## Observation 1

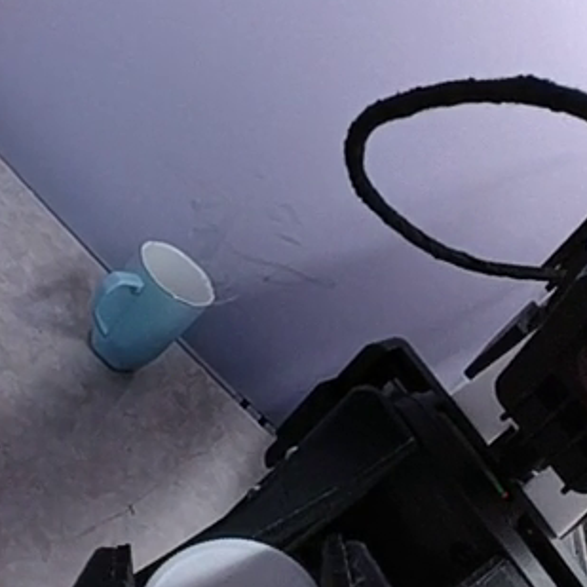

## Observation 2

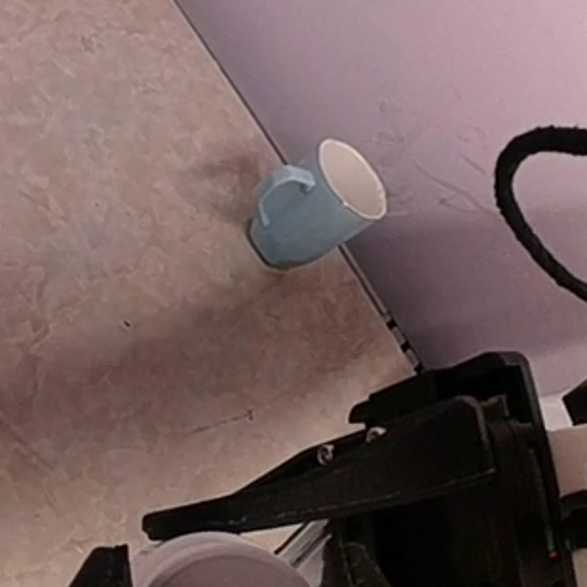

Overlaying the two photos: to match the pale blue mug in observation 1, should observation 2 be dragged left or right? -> Left.
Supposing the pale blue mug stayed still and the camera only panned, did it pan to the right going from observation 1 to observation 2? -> No.
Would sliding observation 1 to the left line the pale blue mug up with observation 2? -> No.
